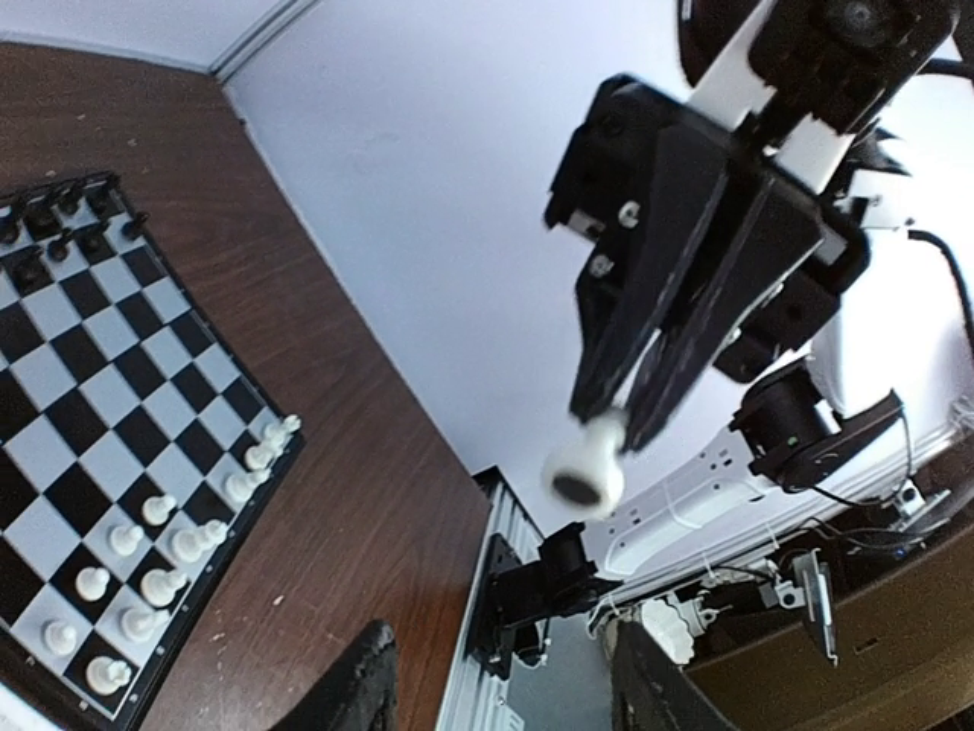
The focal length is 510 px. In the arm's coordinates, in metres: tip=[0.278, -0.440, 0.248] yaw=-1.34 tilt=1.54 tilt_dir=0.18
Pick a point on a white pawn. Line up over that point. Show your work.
White pawn: pixel (107, 673)
Where the gripper would land: (103, 728)
Gap right in the picture ≈ -0.017 m
Gap up in the picture ≈ 0.020 m
Picture right, in the arm's axes = (cos(yaw), sin(yaw)) = (cos(-1.34), sin(-1.34)) = (0.229, -0.973)
Picture up, in the arm's axes = (-sin(yaw), cos(yaw)) = (0.973, 0.229)
Move = gap right × picture right + gap up × picture up = -0.017 × (0.229, -0.973) + 0.020 × (0.973, 0.229) = (0.016, 0.021) m
New position = tip + move = (0.278, -0.440) + (0.016, 0.021) = (0.294, -0.419) m
Distance to move = √(0.016² + 0.021²) = 0.026 m
Lined up already (within 0.02 m)? 0.026 ≥ 0.02, so no
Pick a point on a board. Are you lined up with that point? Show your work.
Board: pixel (130, 404)
Where the gripper would land: (103, 728)
Gap right in the picture ≈ -0.094 m (measured parallel to the ground, though from here the point appears right of the landing spot)
Gap up in the picture ≈ 0.159 m
Picture right, in the arm's axes = (cos(yaw), sin(yaw)) = (cos(-1.34), sin(-1.34)) = (0.229, -0.973)
Picture up, in the arm's axes = (-sin(yaw), cos(yaw)) = (0.973, 0.229)
Move = gap right × picture right + gap up × picture up = -0.094 × (0.229, -0.973) + 0.159 × (0.973, 0.229) = (0.133, 0.128) m
New position = tip + move = (0.278, -0.440) + (0.133, 0.128) = (0.411, -0.312) m
Distance to move = √(0.133² + 0.128²) = 0.185 m
Lined up (within 0.02 m)? 0.185 ≥ 0.02, so no
